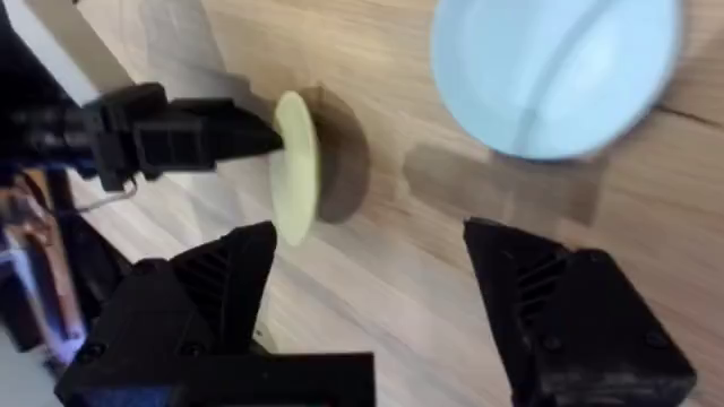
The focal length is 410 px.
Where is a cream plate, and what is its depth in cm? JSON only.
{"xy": [293, 166], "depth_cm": 31.8}
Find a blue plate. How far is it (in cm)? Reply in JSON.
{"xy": [556, 69], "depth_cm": 20.5}
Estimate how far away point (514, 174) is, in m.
0.240
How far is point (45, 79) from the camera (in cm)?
30.3
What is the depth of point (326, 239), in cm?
35.9
